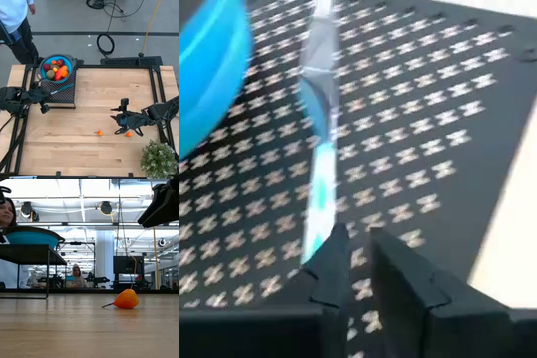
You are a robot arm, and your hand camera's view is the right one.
- TCP lateral offset to the thin silvery-blue utensil at x=321, y=130 (cm; use signs: + is right): -1.2
- the thin silvery-blue utensil at x=321, y=130 vertical displacement from fingertip boresight, wrist camera (cm; positive means up): +2.9
- lens-to-thin silvery-blue utensil at x=321, y=130 distance (cm): 13.9
